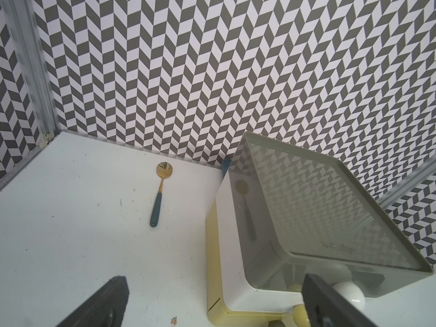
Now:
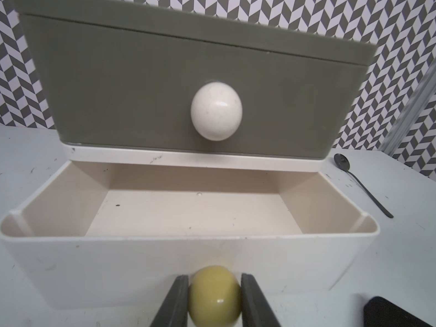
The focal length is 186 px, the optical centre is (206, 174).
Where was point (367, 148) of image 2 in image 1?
hidden
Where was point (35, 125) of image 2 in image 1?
[95, 133]
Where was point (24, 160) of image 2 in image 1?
[107, 186]
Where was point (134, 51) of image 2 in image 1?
[318, 267]
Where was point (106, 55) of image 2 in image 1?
[303, 267]
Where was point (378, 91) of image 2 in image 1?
[392, 162]
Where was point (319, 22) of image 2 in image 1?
[368, 104]
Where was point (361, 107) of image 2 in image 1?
[375, 171]
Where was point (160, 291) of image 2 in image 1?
out of view
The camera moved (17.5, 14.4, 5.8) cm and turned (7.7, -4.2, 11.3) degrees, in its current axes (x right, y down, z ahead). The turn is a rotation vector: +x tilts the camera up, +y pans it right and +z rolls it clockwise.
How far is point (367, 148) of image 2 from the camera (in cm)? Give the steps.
Same point in image 1: hidden, so can't triangulate
Depth ≈ 64.6 cm
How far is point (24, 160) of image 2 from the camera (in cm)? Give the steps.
Same point in image 1: (107, 186)
Lens distortion: small
Without the rotation = (107, 186) rotated by (-7.7, 4.2, -11.3) degrees = (128, 228)
Parallax in x = 128 − 24 = 104 px
Pixels from centre = 128 − 206 = -78 px
Depth = (focal length × move right − pixels from centre × move ahead) / parallax = (186 × 17.5 − (-78) × 5.8) / 104 = (3255 − (-452.4)) / 104 = 3707.4 / 104 = 35.6 cm
